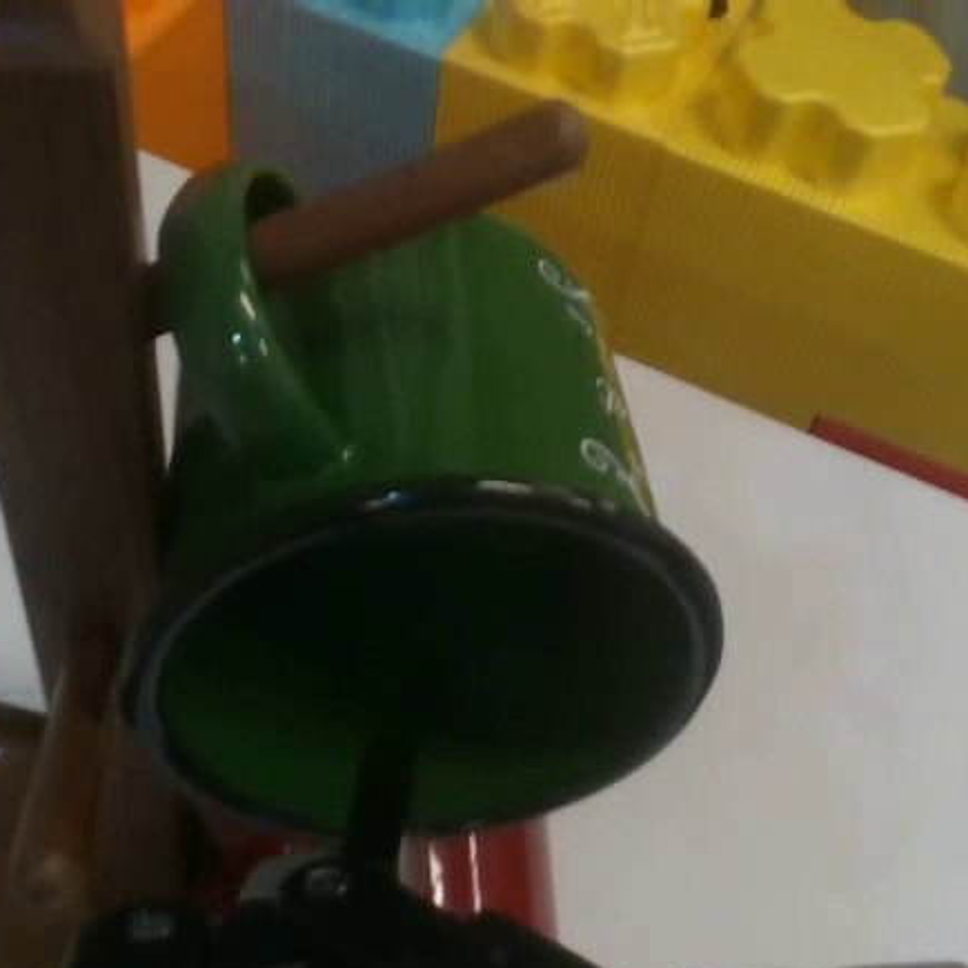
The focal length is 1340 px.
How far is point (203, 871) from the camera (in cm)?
29.4
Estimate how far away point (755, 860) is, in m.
0.423
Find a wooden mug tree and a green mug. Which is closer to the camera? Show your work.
Wooden mug tree: at (63, 833), depth ≈ 19.1 cm
Green mug: at (419, 557), depth ≈ 24.8 cm
Depths: 19.1 < 24.8
Closer: wooden mug tree
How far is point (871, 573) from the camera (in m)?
0.500
